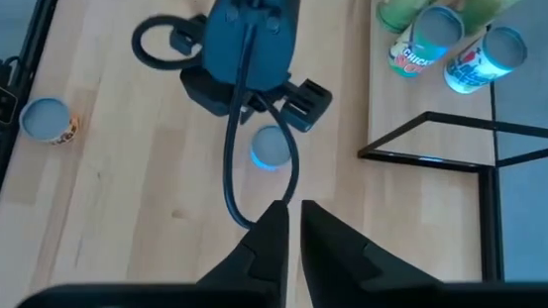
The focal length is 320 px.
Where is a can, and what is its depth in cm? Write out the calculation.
Position in the image: (495, 54)
Edge pixels: (472, 44), (497, 78)
Size in the image = √((497 − 472)² + (78 − 44)²) = 42 px
Physical size ≈ 6.1 cm
Depth = focal length × physical size / size in the image = 320 × 6.1 / 42 = 46.5 cm
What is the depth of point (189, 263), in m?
0.448
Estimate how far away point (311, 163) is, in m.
0.499
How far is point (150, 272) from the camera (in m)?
0.440
